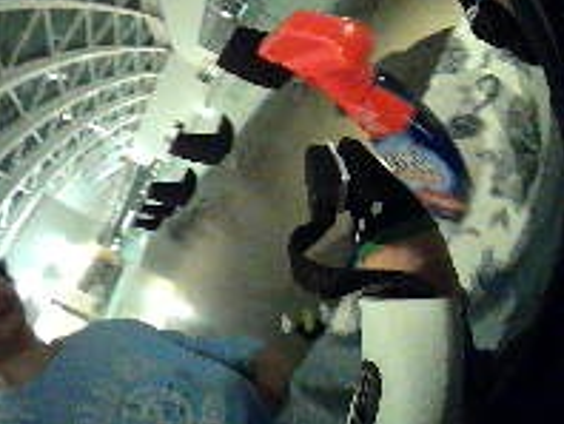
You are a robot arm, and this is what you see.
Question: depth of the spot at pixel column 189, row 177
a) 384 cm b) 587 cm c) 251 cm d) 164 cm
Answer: a

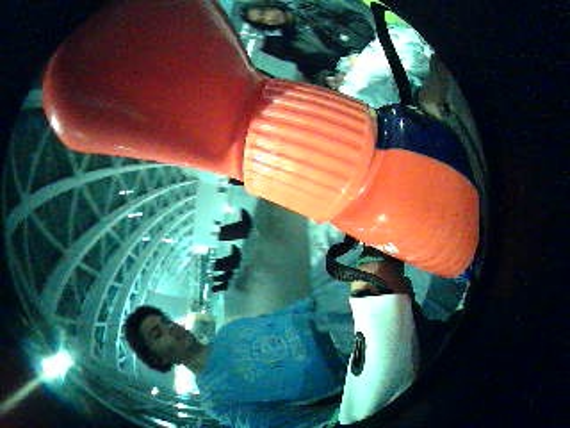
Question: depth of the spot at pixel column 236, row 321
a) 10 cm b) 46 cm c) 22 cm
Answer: b

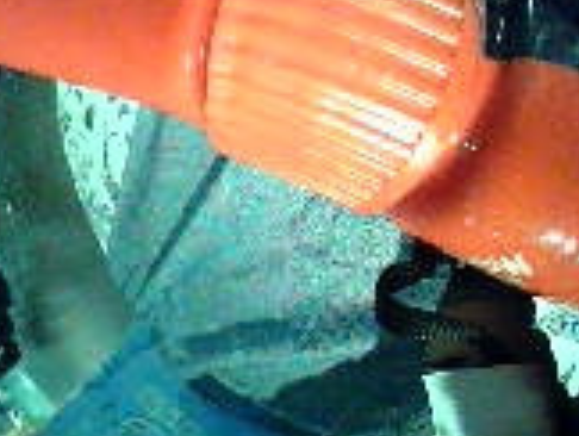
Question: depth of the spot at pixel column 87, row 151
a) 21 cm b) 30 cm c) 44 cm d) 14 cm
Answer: b

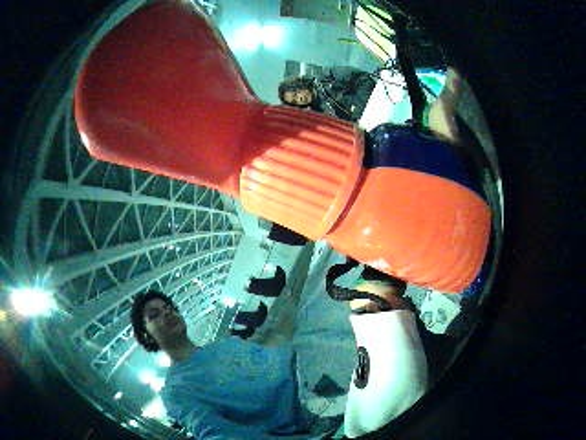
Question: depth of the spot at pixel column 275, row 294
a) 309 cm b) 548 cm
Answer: a

